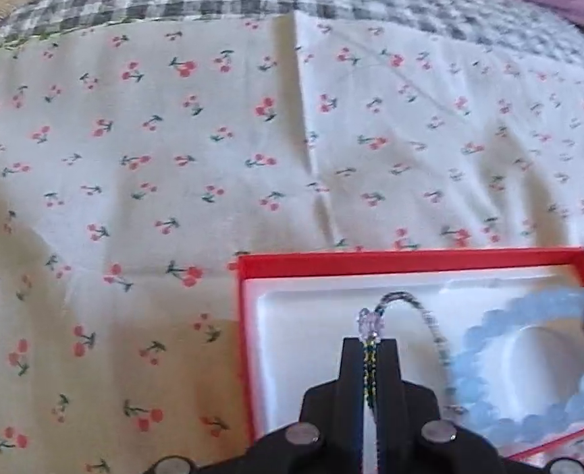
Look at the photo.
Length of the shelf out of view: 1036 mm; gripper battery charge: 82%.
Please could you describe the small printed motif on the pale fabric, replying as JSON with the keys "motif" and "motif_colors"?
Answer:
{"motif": "cherries", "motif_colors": ["red", "green"]}
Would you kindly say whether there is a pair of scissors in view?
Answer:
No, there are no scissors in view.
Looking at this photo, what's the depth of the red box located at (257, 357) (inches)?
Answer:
5.7 inches
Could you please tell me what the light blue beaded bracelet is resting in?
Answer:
A red and white box
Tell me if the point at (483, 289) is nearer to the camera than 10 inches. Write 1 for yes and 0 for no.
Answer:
1
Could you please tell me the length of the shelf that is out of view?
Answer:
The shelf that is out of view is 1036 mm long.
